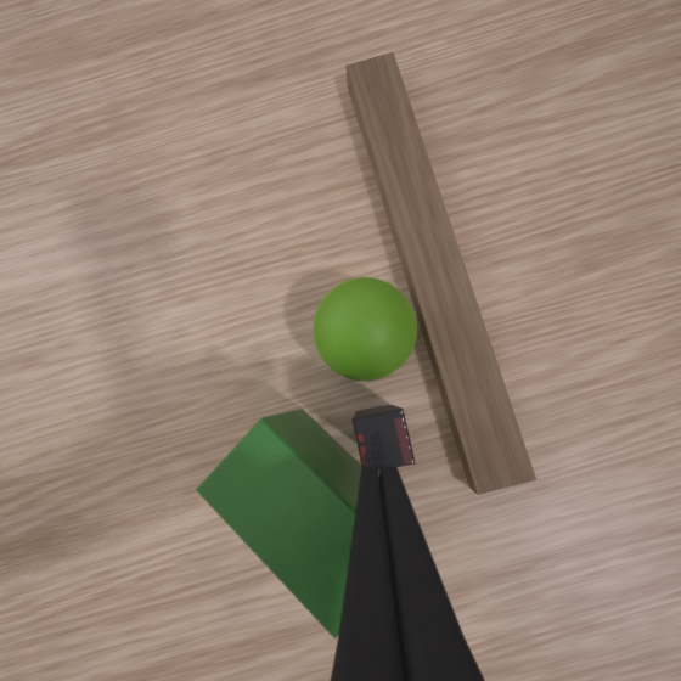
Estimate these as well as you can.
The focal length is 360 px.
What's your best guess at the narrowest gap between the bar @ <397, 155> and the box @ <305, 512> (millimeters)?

About 46 mm.

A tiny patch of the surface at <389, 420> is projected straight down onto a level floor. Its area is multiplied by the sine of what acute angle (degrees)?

About 89°.

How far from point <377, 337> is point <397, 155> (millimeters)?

About 129 mm.

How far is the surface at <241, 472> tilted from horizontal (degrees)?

About 0°.

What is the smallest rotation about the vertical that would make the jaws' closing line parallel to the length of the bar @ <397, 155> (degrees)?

About 77°.

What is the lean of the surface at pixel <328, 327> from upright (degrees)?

About 50°.

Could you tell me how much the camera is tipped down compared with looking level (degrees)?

About 81°.

